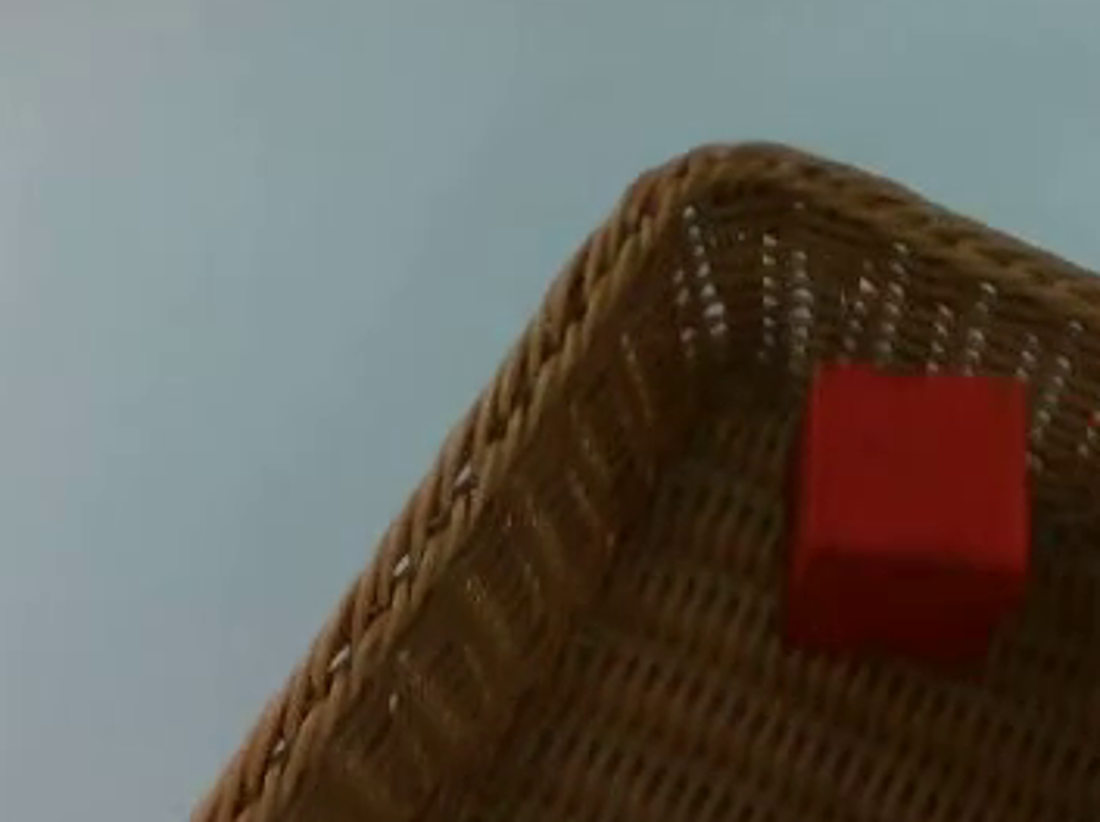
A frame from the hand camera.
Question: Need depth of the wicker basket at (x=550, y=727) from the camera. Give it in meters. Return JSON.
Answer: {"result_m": 0.429}

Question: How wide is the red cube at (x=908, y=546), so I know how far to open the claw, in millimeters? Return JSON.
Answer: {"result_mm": 50}

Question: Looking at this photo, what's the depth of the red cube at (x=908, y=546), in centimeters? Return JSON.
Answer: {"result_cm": 40.6}

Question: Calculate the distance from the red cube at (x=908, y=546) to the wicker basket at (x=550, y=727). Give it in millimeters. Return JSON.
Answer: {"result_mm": 93}

